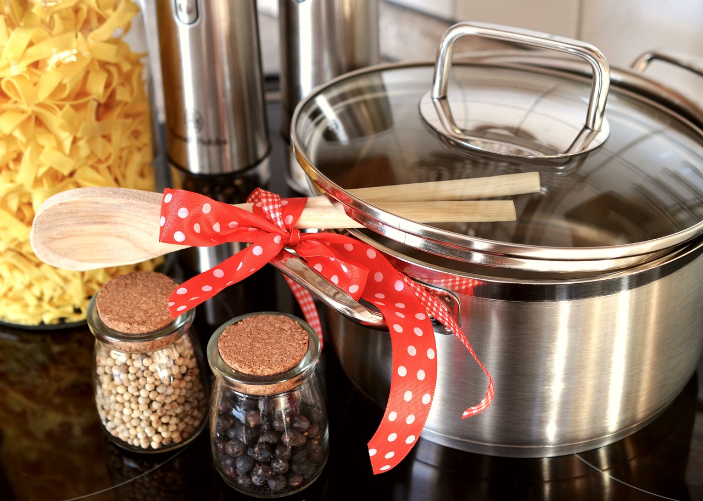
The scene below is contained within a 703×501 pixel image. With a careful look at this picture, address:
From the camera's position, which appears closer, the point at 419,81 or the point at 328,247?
the point at 328,247

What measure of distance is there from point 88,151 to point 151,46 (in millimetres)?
588

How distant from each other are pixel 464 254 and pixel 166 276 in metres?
0.22

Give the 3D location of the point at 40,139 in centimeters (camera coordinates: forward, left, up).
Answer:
(52, 22, 8)

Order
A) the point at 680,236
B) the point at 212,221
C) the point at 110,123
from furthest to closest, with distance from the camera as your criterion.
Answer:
the point at 110,123
the point at 212,221
the point at 680,236

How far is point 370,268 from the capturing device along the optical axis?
1.42 feet

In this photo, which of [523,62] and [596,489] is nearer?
[596,489]

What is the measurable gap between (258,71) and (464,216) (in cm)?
27

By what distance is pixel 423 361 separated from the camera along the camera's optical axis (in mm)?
420

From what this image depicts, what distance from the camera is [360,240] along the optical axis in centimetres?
44

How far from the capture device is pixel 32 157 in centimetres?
52

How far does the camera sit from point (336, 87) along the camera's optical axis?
562mm

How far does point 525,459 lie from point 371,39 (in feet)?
1.25

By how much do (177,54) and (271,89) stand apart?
0.32 m

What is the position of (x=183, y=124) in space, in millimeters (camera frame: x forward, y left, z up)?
(596, 137, 103)

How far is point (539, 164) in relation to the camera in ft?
1.50

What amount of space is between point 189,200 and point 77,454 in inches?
7.9

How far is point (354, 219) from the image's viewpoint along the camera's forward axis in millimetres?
427

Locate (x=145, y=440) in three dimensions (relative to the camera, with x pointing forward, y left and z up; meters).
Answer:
(0.49, 0.14, -0.13)

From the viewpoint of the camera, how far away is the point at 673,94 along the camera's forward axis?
1.79 feet

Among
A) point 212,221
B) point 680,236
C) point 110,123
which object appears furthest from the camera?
point 110,123

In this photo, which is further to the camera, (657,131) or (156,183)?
(156,183)

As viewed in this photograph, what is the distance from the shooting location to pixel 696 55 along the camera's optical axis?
0.66m
